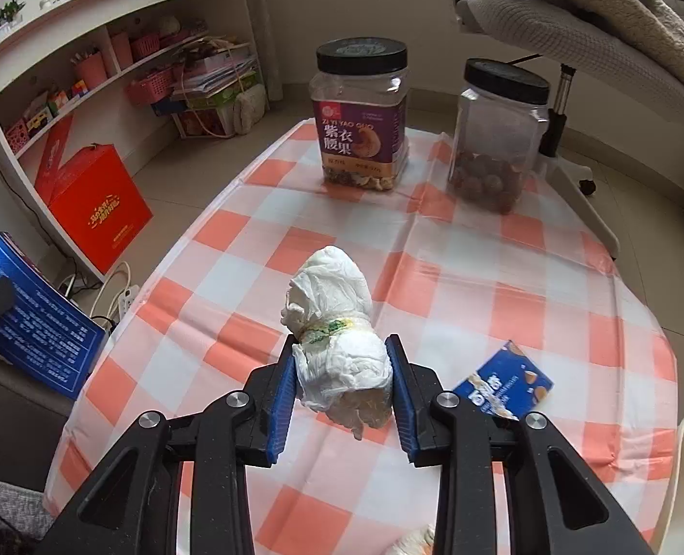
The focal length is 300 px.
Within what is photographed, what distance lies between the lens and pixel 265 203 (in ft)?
1.144

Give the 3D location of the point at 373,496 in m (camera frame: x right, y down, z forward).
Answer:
(0.022, 0.153, 0.166)

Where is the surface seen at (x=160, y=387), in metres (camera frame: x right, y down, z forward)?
(-0.165, 0.101, 0.222)

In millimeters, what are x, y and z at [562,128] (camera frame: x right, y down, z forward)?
(503, -336, 477)

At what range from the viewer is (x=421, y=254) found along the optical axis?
11.01 inches

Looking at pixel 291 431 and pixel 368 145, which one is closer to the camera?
pixel 291 431

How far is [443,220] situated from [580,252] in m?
0.173

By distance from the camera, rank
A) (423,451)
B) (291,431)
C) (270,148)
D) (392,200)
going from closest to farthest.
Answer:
(423,451)
(291,431)
(392,200)
(270,148)

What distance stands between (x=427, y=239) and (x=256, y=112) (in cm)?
105.4

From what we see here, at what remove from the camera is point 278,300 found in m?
0.267

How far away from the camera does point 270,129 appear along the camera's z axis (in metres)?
1.028

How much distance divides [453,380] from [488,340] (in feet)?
0.156

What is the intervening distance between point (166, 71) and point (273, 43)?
43.7 cm

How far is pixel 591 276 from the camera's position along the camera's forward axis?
241 millimetres

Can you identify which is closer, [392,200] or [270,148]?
[392,200]

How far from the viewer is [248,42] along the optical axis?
0.867m

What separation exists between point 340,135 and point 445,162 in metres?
0.157

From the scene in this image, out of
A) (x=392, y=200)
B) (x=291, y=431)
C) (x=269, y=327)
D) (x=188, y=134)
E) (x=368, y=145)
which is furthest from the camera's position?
(x=188, y=134)

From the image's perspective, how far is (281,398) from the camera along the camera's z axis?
3.23 inches

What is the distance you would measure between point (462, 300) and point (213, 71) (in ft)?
3.556

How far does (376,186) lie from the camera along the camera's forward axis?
33.9cm

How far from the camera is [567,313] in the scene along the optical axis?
0.226 meters

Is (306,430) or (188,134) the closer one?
(306,430)
